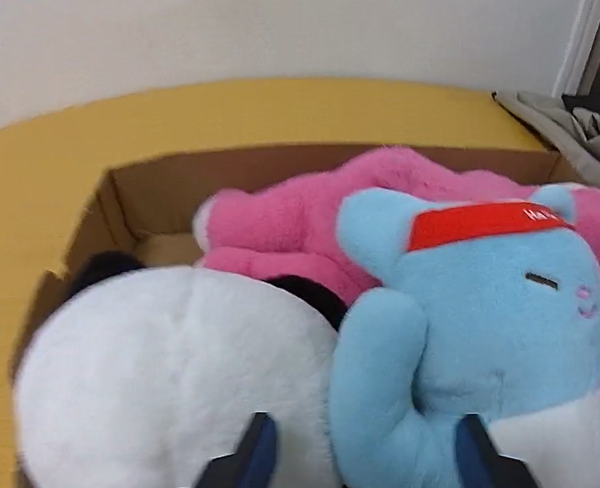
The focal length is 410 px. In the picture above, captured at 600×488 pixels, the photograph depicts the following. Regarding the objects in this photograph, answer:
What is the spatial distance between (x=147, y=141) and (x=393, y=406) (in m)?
0.527

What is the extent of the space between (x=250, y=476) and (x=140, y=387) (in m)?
0.049

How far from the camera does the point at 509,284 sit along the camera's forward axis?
0.131 meters

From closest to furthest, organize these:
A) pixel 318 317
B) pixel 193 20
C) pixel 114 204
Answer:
1. pixel 318 317
2. pixel 114 204
3. pixel 193 20

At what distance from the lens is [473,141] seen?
1.909ft

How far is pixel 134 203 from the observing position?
32.8 cm

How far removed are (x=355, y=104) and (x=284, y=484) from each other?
2.088 ft

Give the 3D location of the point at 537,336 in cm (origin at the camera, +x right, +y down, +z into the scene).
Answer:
(8.3, 3.0, 12.3)

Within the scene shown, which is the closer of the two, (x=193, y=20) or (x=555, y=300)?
(x=555, y=300)

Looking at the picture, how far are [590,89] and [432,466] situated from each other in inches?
41.61

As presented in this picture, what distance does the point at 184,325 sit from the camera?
0.437 ft

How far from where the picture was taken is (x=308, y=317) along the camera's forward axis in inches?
6.34

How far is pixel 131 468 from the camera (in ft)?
0.333

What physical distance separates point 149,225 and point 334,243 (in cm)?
18.5

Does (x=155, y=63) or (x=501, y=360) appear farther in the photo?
(x=155, y=63)

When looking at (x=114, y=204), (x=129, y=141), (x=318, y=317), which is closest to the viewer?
(x=318, y=317)

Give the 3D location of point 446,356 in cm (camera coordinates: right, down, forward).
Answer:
(5.0, 3.8, 13.1)

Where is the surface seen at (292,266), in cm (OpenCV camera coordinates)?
(-0.5, 1.3, 24.6)

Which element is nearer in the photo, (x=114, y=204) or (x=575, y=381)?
(x=575, y=381)

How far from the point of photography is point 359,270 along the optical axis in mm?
234

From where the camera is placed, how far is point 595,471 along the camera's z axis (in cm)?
10.9

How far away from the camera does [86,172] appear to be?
0.484m
